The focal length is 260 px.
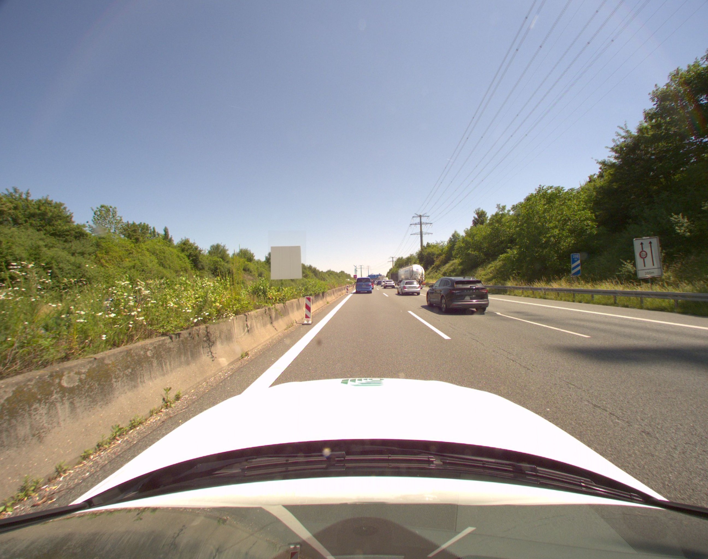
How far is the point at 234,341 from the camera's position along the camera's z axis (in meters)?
5.33

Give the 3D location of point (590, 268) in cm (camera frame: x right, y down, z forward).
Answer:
(1726, -68, 1978)

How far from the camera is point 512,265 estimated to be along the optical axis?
26.1 meters

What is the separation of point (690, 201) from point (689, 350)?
18.4 m

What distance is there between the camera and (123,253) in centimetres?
2886

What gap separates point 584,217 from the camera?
69.7ft

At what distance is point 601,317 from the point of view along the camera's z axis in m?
9.54

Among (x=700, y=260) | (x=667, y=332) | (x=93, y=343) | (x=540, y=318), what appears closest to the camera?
(x=93, y=343)

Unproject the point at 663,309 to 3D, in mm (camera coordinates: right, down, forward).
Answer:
(12896, 1320, 11226)

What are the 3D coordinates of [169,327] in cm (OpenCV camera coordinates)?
(-265, 68, 370)

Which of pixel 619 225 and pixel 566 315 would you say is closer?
pixel 566 315

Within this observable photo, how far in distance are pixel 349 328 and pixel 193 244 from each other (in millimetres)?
45971

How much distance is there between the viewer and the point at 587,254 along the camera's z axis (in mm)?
22776

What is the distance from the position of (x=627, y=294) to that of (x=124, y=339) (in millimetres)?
18861

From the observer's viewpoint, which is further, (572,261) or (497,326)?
(572,261)

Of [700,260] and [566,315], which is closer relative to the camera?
[566,315]

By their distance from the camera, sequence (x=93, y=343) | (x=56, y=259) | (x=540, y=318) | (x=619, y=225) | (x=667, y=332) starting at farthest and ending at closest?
(x=619, y=225)
(x=56, y=259)
(x=540, y=318)
(x=667, y=332)
(x=93, y=343)

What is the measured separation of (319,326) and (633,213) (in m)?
27.8

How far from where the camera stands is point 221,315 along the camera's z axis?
5370 mm

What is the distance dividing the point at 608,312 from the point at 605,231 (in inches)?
625

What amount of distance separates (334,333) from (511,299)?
15.0 metres

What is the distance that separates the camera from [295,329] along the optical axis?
8.39 meters

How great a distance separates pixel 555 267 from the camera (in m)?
23.8
